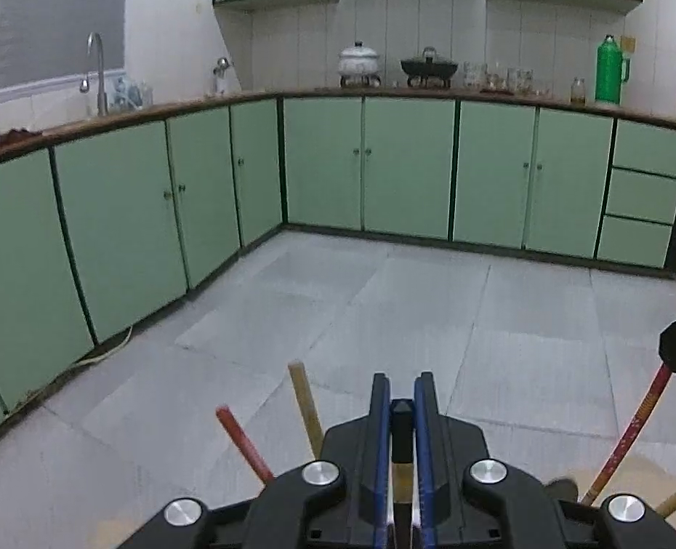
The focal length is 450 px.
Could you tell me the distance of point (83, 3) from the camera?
150.9 centimetres

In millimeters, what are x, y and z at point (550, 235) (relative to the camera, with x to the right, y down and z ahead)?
(1018, -190, 1967)

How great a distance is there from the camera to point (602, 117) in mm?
1633

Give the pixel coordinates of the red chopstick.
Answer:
(634, 430)

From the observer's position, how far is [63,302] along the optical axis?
4.126 feet

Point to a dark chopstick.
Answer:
[401,459]

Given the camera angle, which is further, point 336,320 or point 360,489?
point 336,320

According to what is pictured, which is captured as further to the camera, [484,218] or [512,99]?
[484,218]

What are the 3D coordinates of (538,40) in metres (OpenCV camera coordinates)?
(1.071, -1.312, 2.041)

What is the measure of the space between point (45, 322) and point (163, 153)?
751mm

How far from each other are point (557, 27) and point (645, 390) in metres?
1.953

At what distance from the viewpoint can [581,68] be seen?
200.4cm

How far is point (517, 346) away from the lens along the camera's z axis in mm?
1426

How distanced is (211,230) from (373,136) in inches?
35.96

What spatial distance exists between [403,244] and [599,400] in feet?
4.469

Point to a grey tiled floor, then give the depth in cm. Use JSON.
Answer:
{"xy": [437, 314], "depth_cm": 165.0}

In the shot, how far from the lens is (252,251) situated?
229.9 cm

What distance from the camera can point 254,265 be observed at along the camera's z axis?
2128 mm

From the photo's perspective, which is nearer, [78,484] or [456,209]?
[78,484]

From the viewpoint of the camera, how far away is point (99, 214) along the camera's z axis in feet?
4.411
